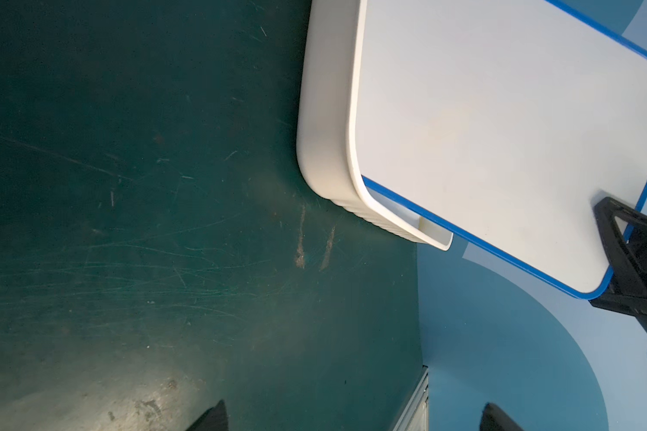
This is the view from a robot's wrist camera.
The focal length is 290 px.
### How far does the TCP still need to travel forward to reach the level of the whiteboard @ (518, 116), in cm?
20.6 cm

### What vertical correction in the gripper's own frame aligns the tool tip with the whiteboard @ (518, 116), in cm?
6.5 cm up

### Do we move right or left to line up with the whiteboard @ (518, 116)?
Right

